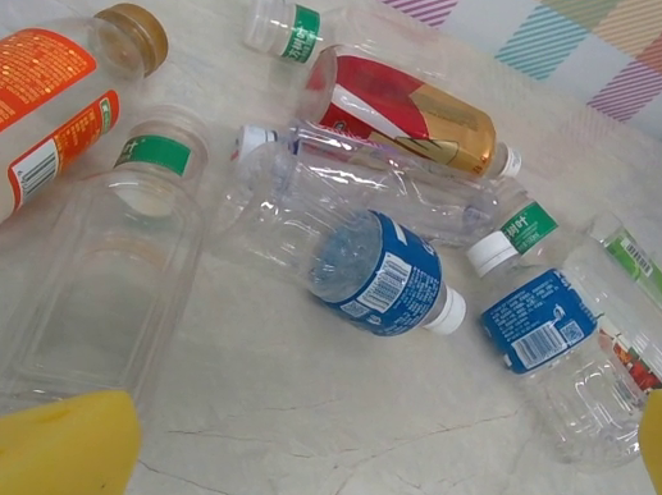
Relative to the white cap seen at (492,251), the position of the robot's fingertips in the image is lower.
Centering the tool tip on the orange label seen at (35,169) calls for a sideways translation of 5.7 inches left.
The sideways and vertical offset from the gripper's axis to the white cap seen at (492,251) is 2.9 inches right and 3.6 inches down.
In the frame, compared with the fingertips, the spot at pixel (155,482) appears lower.
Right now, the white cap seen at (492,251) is 10.2 inches from the gripper tips.
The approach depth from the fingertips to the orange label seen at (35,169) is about 5.1 inches.
